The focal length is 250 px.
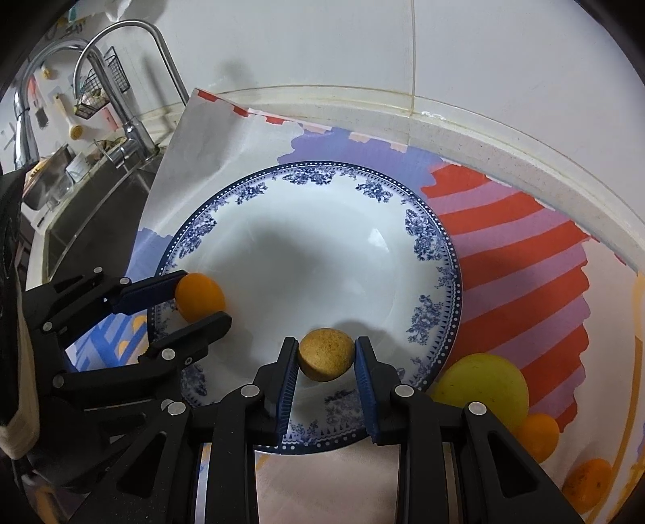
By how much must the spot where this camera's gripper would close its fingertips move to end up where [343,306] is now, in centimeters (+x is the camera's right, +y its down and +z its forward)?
(0.9, -2.0, 1.6)

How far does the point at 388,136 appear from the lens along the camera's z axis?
0.694ft

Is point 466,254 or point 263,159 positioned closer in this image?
point 466,254

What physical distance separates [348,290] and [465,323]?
7.6 centimetres

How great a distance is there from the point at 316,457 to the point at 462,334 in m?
0.11

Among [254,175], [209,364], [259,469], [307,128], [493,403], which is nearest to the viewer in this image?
[493,403]

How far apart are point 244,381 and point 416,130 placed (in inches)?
9.62

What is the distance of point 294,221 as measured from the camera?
0.18m

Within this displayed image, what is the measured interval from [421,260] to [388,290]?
2.9cm

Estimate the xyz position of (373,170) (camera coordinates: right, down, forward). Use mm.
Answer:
(39, -88, 189)

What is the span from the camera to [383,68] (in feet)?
0.54

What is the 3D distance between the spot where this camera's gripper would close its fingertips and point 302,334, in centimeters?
1.9

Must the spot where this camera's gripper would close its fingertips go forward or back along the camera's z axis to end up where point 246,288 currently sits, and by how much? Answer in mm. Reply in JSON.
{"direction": "forward", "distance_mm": 32}

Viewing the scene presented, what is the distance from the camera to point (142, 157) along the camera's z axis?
0.37m

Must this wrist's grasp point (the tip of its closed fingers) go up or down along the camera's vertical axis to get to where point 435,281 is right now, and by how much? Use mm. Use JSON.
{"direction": "up", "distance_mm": 34}

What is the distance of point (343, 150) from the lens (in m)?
0.22

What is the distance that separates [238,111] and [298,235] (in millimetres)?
201

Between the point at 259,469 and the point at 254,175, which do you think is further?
the point at 254,175

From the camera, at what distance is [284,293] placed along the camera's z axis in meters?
0.16

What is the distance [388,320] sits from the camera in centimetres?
13.5

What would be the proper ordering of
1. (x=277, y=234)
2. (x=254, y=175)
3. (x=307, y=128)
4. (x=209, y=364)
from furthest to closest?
(x=307, y=128) > (x=254, y=175) > (x=277, y=234) > (x=209, y=364)

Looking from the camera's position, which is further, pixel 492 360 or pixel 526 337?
pixel 526 337

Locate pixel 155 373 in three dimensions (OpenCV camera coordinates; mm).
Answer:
(-74, 41, 83)

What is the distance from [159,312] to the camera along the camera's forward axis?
14.9cm

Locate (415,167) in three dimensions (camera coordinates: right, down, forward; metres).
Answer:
(0.081, -0.099, 0.198)

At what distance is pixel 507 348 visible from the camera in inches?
4.66

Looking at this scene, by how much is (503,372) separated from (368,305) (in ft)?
0.28
